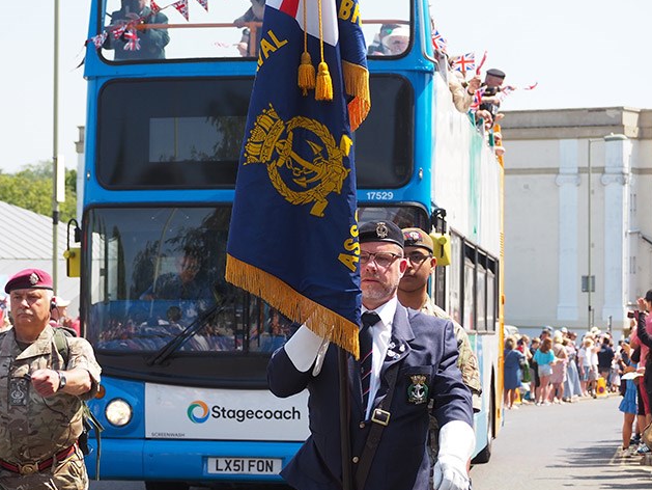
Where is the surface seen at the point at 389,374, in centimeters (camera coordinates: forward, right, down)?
(514, 23, 46)

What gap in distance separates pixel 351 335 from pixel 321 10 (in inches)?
47.4

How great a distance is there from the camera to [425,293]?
751cm

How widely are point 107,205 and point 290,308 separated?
5.92 m

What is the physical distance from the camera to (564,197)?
221 feet

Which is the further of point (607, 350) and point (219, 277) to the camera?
point (607, 350)

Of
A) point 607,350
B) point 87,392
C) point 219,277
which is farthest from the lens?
point 607,350

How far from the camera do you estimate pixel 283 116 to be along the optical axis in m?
5.19

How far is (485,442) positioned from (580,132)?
5385 centimetres

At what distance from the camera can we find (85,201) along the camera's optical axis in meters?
11.0

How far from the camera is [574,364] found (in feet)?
127

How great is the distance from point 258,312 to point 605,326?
58.0 m

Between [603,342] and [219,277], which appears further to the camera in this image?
[603,342]

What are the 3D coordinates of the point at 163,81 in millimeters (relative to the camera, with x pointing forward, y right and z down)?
(10960, -1254, -1258)

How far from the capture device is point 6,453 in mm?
7196

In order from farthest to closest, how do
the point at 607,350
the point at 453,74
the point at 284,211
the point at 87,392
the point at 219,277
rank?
the point at 607,350, the point at 453,74, the point at 219,277, the point at 87,392, the point at 284,211

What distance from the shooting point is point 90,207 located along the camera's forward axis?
10.9 meters

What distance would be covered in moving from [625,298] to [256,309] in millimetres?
58423

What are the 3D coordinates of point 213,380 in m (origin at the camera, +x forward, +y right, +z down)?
(10.67, -0.85, 1.01)

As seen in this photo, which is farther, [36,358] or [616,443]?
[616,443]

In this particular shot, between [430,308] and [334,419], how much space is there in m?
2.56

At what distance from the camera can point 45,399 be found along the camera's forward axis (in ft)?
23.8

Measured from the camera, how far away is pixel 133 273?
10.7 m
